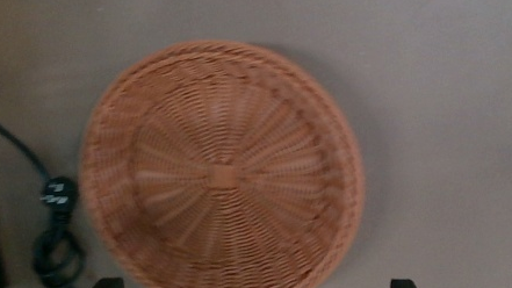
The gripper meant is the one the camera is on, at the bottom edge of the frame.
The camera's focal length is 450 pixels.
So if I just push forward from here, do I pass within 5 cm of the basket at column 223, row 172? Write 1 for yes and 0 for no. 0
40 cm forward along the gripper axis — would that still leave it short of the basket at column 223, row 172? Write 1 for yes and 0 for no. 0
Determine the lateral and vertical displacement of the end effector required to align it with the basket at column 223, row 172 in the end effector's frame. left: 6.4 cm / down: 3.8 cm
